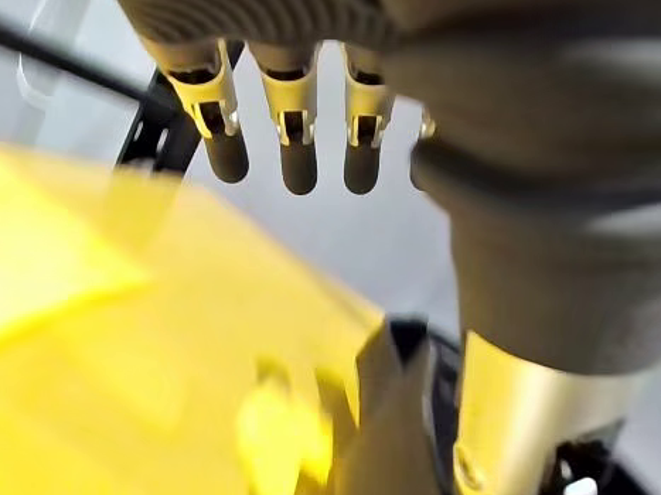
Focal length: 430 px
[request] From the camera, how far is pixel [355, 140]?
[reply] 16.5 centimeters.
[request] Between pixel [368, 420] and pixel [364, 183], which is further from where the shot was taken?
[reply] Pixel [364, 183].
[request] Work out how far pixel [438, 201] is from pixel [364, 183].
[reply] 12.1 centimeters.
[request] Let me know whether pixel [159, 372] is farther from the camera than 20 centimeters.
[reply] Nope.
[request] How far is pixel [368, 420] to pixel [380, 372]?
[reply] 3.3 centimeters.
